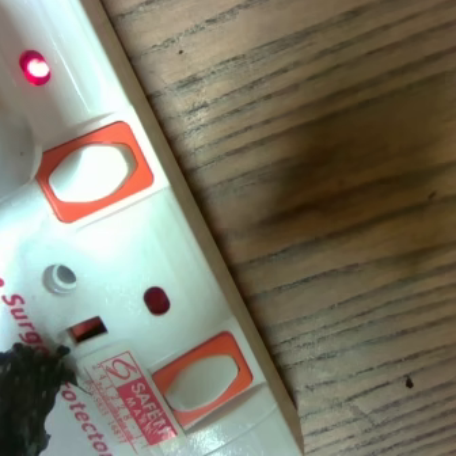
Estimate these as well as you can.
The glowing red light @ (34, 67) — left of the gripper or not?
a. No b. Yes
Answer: b
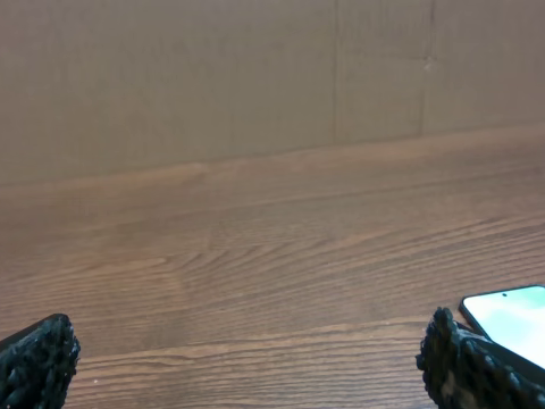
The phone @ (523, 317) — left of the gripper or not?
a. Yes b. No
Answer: b
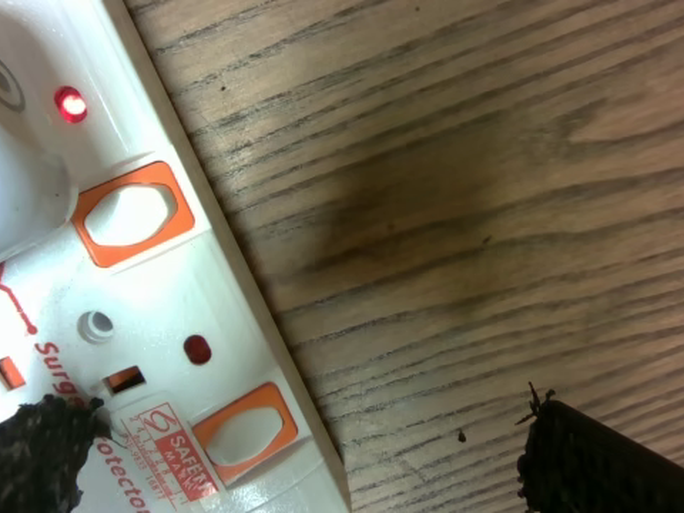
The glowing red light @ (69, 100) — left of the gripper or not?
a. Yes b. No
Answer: a
